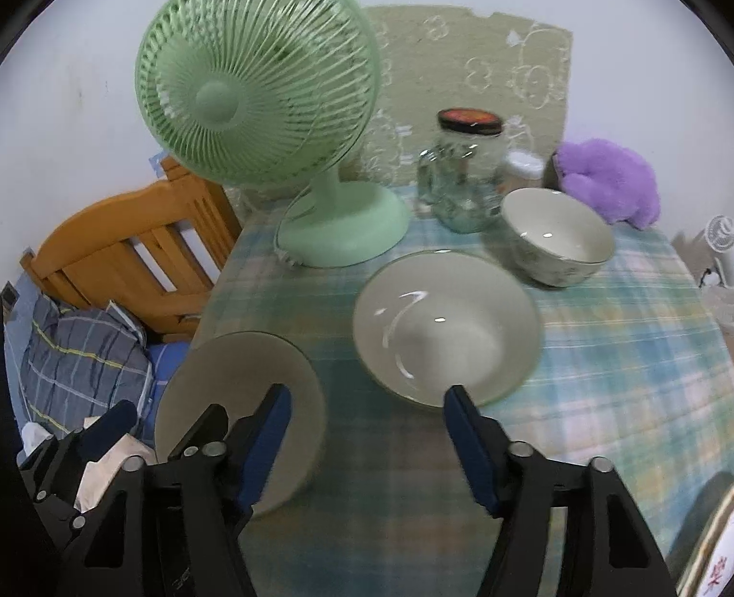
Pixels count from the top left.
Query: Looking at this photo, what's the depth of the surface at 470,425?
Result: 8.6 cm
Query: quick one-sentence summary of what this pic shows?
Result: Black gripper fingers reach over a table with a plaid cloth that holds several bowls, a green fan, some jars and a fuzzy purple item, with a wooden chair off to the left.
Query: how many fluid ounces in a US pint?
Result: 16 fluid ounces
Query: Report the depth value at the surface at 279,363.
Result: 18.0 cm
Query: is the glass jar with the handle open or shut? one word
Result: Shut
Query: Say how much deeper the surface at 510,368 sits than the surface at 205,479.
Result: 11.7 cm
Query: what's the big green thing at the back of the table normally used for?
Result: It's used to blow air around to keep people cool.
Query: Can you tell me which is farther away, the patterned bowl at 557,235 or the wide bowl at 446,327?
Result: the patterned bowl
